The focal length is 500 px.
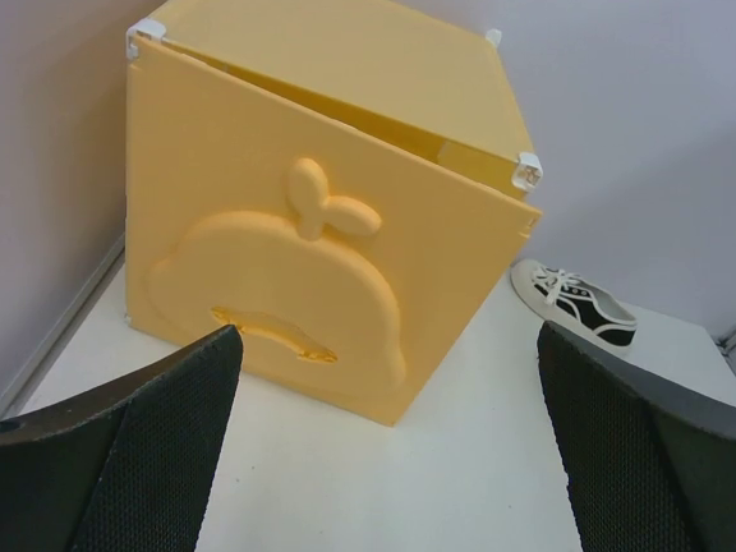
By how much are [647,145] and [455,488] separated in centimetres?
62.3

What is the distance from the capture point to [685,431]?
7.2 cm

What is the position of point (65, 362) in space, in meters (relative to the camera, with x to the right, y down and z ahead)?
(-0.331, 0.095, 0.560)

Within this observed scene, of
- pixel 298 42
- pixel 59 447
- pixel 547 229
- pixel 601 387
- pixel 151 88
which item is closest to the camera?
pixel 59 447

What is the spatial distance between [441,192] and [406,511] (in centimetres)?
36.1

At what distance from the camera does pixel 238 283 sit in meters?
0.504

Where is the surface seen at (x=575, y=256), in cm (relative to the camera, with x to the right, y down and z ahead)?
(40.3, -3.9, 95.3)

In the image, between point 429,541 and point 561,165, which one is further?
point 561,165

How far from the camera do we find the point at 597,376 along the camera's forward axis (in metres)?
0.103

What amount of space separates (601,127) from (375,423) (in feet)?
1.906

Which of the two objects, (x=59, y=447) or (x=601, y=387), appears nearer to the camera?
(x=59, y=447)

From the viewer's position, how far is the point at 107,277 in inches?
27.00

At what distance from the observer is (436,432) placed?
2.095 feet

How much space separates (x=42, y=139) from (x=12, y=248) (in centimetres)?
10.8

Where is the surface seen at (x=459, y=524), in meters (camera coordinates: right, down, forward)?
(0.103, 0.279, 0.558)

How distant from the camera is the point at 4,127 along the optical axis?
0.423 meters

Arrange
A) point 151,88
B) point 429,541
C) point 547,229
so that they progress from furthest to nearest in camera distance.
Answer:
point 547,229 > point 429,541 > point 151,88

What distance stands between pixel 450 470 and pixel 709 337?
76.1 cm

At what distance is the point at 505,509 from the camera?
1.929ft

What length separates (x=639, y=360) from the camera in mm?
887

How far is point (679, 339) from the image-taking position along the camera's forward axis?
98.0 centimetres

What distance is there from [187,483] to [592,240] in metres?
0.945
